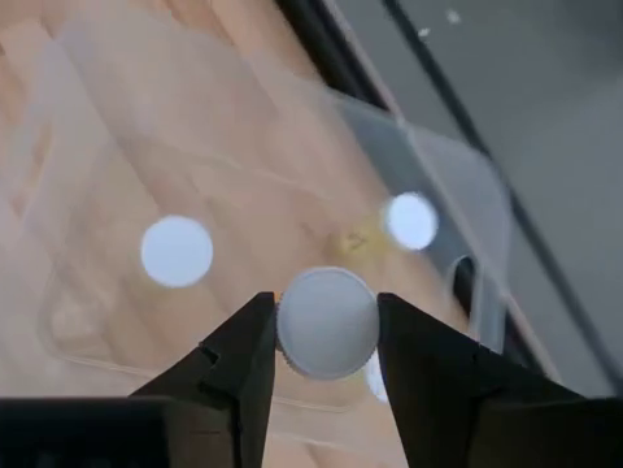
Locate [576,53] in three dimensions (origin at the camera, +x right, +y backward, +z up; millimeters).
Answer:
(782, -1268, 531)

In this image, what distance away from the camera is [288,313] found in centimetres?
9.6

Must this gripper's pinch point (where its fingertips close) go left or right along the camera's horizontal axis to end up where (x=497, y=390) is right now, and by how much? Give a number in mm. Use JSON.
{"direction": "right", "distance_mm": 21}

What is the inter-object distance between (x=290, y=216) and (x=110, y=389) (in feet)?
0.428

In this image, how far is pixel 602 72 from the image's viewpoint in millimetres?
1292

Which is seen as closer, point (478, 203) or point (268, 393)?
point (268, 393)

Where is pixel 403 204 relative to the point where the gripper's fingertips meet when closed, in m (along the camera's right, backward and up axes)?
(0.038, -0.094, 0.033)

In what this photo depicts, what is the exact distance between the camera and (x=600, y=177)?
3.900ft

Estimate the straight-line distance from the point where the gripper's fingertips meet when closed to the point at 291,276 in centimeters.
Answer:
13.5

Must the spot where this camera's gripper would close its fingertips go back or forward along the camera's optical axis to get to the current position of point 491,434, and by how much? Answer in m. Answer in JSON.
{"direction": "back", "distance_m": 0.052}

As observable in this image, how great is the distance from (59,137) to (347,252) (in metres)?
0.168

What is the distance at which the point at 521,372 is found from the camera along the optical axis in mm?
67

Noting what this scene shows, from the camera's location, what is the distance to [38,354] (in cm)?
18.4

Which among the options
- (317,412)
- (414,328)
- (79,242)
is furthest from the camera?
(317,412)

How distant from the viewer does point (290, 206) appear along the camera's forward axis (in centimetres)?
25.2

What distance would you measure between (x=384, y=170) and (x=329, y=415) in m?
0.157

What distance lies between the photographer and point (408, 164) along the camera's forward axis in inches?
11.40

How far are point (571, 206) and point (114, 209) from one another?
119.2 centimetres

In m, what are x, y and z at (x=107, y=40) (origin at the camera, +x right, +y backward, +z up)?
(-0.115, -0.230, 0.108)

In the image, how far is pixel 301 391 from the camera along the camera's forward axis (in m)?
0.233

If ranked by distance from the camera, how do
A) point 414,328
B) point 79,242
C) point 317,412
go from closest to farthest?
1. point 414,328
2. point 79,242
3. point 317,412

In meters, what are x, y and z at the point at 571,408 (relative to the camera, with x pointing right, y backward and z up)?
(0.027, -0.044, -0.018)

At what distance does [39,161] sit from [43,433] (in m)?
0.212

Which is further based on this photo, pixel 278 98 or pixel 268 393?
pixel 278 98

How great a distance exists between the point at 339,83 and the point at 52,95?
0.168 m

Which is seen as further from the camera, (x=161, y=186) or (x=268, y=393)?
(x=161, y=186)

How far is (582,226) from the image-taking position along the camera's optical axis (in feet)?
3.639
